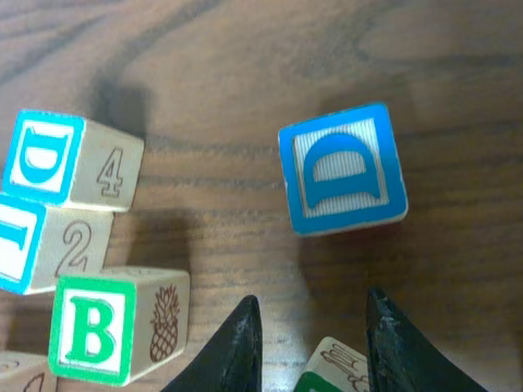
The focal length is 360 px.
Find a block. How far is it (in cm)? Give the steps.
Position in the image: (339, 154)
Edge pixels: (330, 115), (352, 229)
Size in the image = sqrt((352 - 330)^2 + (229 - 115)^2) = 116 px
Actual size: about 3.1 cm
Depth = focal length * actual size / size in the image = 360 * 3.1 / 116 = 9.6 cm
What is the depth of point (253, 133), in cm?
13.3
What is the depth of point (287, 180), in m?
0.095
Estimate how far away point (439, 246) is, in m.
0.113
